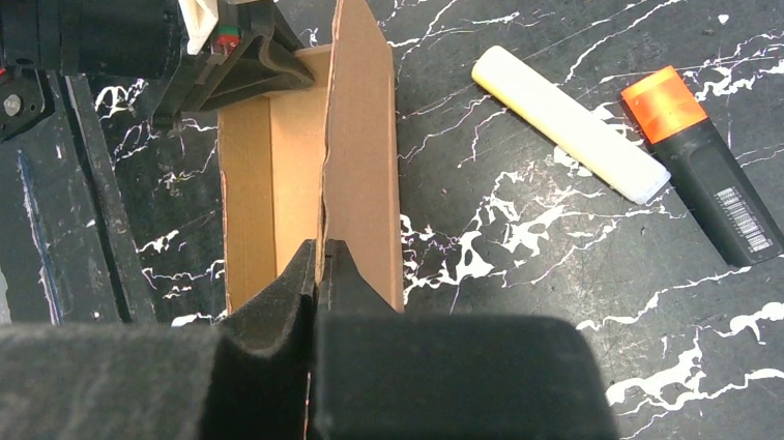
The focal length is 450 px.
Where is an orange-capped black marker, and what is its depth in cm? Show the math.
Position in the image: (709, 180)
Edges: (645, 79), (760, 261)
Span in pixels = √((760 - 645)² + (261 - 79)²) = 215 px
True span ≈ 10.4 cm
Distance = focal length × true span / span in pixels = 450 × 10.4 / 215 = 21.8 cm
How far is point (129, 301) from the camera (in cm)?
36.3
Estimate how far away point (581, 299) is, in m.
0.249
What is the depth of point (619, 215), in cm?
24.6
